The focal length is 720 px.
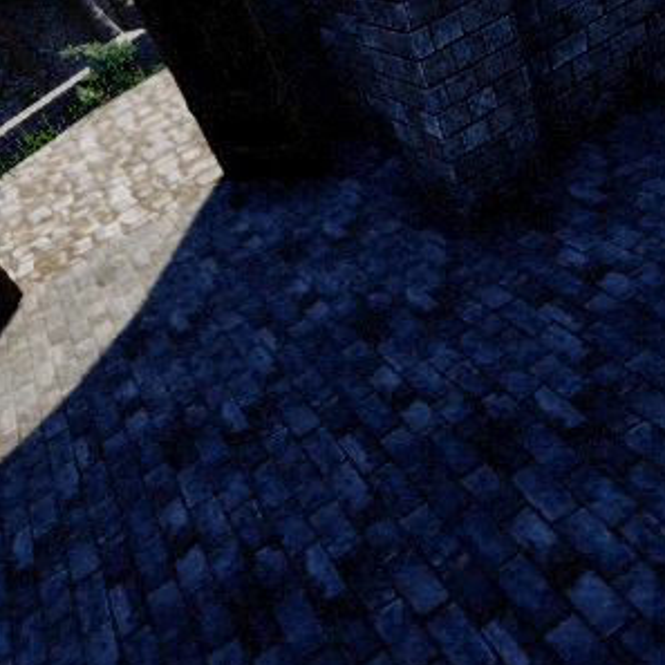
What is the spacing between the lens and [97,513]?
4.55 metres

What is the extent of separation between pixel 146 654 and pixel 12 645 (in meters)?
0.91

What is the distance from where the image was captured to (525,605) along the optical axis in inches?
118

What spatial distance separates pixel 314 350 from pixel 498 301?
1.30 meters

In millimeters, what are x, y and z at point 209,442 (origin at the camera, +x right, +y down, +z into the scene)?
(-772, 715, 4668)

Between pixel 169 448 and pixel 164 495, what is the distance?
0.41 meters

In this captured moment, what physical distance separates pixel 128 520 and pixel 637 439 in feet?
9.70

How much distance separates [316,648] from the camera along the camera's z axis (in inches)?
128

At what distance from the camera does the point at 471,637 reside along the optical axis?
300 cm

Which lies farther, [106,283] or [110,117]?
[110,117]

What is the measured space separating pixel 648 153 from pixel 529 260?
56.1 inches

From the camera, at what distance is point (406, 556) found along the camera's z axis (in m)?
3.43

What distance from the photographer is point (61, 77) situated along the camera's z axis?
28794mm

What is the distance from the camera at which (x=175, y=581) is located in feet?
12.8

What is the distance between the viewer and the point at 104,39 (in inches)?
1196

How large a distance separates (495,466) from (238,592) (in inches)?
57.7

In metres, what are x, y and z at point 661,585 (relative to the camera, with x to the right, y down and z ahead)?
(1.37, 1.05, 2.83)

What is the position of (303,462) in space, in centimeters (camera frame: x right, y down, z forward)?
(-16, 77, 420)

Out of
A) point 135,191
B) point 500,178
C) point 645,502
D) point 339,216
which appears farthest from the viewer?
point 135,191

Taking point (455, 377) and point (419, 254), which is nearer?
point (455, 377)

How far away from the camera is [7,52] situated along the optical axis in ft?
89.1

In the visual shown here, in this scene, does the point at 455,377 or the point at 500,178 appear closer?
the point at 455,377

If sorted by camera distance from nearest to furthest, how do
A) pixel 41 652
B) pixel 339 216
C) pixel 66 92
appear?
pixel 41 652
pixel 339 216
pixel 66 92
